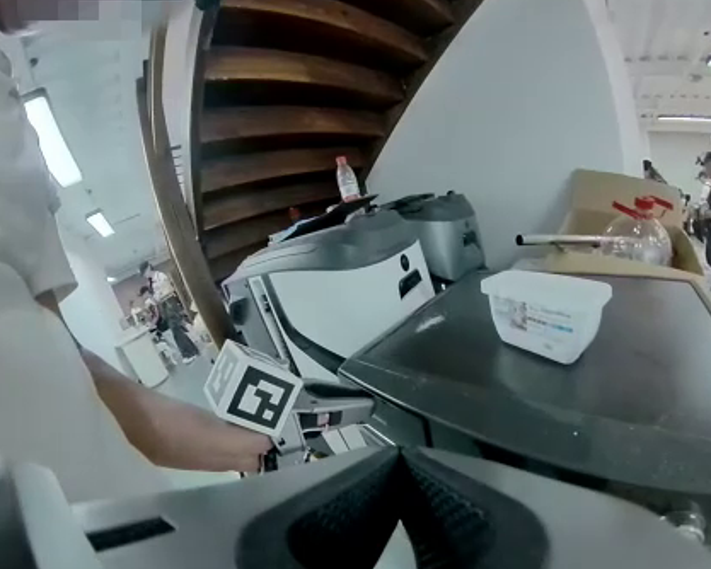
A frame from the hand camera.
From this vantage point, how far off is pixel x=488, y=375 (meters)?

0.291 meters.

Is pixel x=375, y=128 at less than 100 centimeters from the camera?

No.

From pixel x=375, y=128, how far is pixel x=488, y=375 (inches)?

70.7 inches.

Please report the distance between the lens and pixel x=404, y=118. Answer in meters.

1.555 meters.

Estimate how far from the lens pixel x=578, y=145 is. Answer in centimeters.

96.4 centimeters.

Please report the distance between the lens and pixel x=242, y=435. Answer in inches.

9.0 inches.

